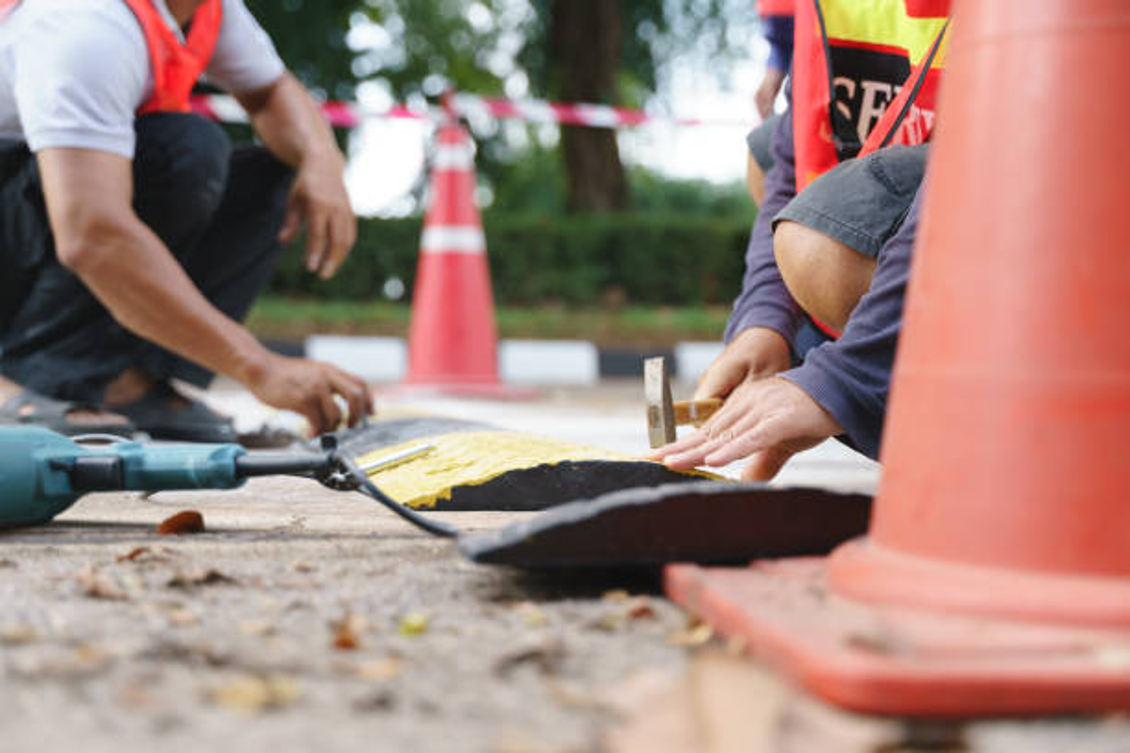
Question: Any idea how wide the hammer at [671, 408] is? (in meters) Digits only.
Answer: 0.10

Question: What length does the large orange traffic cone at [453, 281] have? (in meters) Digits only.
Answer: 0.66

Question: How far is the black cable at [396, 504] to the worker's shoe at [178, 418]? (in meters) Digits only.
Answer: 0.97

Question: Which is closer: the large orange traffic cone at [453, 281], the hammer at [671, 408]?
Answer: hammer

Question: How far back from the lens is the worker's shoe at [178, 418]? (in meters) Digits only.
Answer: 3.05

